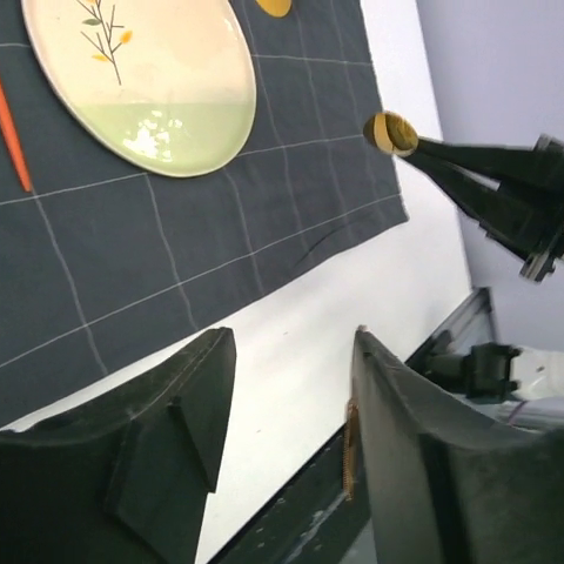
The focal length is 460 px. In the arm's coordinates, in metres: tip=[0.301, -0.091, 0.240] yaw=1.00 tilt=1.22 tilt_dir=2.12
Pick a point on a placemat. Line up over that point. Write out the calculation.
Placemat: at (62, 282)
Going straight down, the gripper lands at: (32, 334)
Offset right in the image ~ 0.017 m
Offset up in the image ~ 0.037 m
Image right, in the arm's axes = (cos(yaw), sin(yaw)) = (cos(1.00), sin(1.00)) = (0.540, 0.841)
Image up, in the arm's axes = (-sin(yaw), cos(yaw)) = (-0.841, 0.540)
Move = offset right * image right + offset up * image up = 0.017 * (0.540, 0.841) + 0.037 * (-0.841, 0.540) = (-0.022, 0.034) m
New position = tip + move = (0.301, -0.091) + (-0.022, 0.034) = (0.279, -0.057) m
Length of the move = sqrt((-0.022)**2 + 0.034**2) = 0.040 m
Lined up already (within 0.02 m)? 0.040 >= 0.02, so no
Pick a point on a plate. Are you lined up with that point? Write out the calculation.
Plate: at (154, 75)
Going straight down, the gripper lands at: (32, 334)
Offset right in the image ~ 0.074 m
Offset up in the image ~ 0.215 m
Image right, in the arm's axes = (cos(yaw), sin(yaw)) = (cos(1.00), sin(1.00)) = (0.540, 0.841)
Image up, in the arm's axes = (-sin(yaw), cos(yaw)) = (-0.841, 0.540)
Move = offset right * image right + offset up * image up = 0.074 * (0.540, 0.841) + 0.215 * (-0.841, 0.540) = (-0.141, 0.178) m
New position = tip + move = (0.301, -0.091) + (-0.141, 0.178) = (0.160, 0.087) m
Length of the move = sqrt((-0.141)**2 + 0.178**2) = 0.227 m
Lined up (within 0.02 m)? 0.227 >= 0.02, so no
